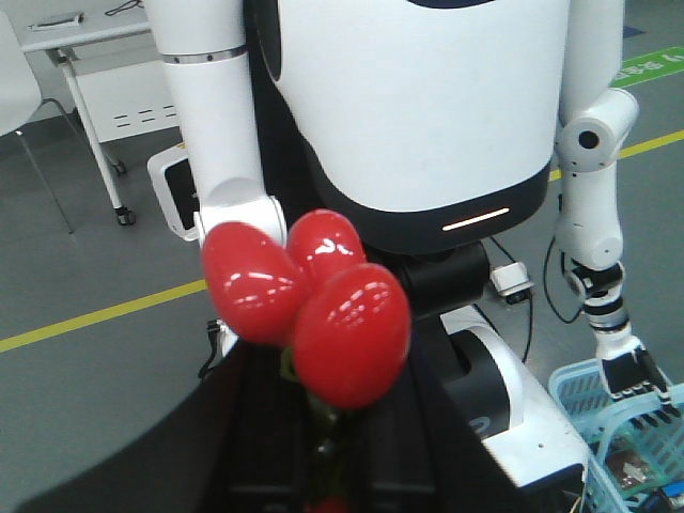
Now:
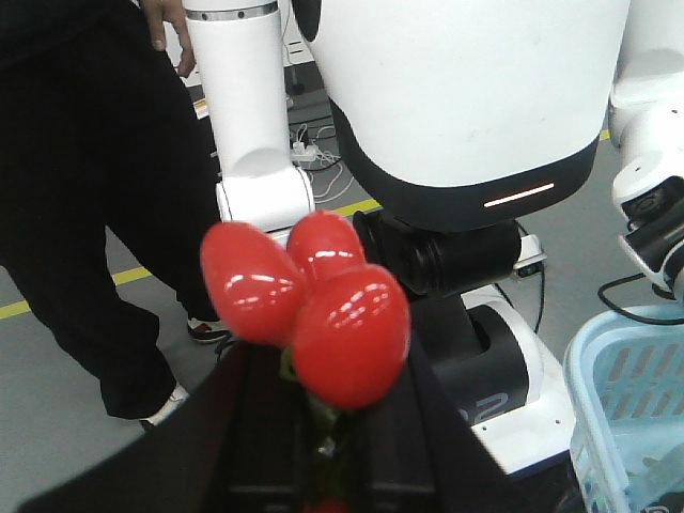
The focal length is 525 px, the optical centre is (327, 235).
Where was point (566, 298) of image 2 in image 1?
[555, 325]
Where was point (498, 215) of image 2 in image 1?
[457, 238]
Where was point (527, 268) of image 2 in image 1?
[515, 295]
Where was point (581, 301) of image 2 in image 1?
[570, 328]
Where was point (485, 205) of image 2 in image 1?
[444, 229]
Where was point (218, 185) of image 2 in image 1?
[195, 213]
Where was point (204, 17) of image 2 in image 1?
[177, 60]
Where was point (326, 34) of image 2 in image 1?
[288, 75]
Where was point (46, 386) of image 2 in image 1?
[39, 421]
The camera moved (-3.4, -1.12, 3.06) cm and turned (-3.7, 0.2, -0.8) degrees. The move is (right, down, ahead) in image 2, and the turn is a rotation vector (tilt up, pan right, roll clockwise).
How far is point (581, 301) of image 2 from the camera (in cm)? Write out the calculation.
Match in image 1: (570, 328)
Lens distortion: small
With the camera's turn undone = (570, 328) rotated by (3.7, -0.2, 0.8) degrees = (564, 297)
Shift in x = 564 − 581 = -17 px
Pixels from centre = 564 − 327 = 237 px
Depth = (focal length × move right − pixels from centre × move ahead) ÷ shift = (525 × (-3.4) − 237 × 3.06) ÷ (-17) = (-1785 − 725.22) ÷ (-17) = -2510.22 ÷ (-17) = 147.7 cm
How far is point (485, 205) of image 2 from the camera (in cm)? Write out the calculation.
Match in image 1: (444, 229)
Lens distortion: small
With the camera's turn undone = (444, 229) rotated by (3.7, -0.2, 0.8) degrees = (443, 197)
Shift in x = 443 − 485 = -42 px
Pixels from centre = 443 − 327 = 116 px
Depth = (focal length × move right − pixels from centre × move ahead) ÷ shift = (525 × (-3.4) − 116 × 3.06) ÷ (-42) = (-1785 − 354.96) ÷ (-42) = -2139.96 ÷ (-42) = 51.0 cm
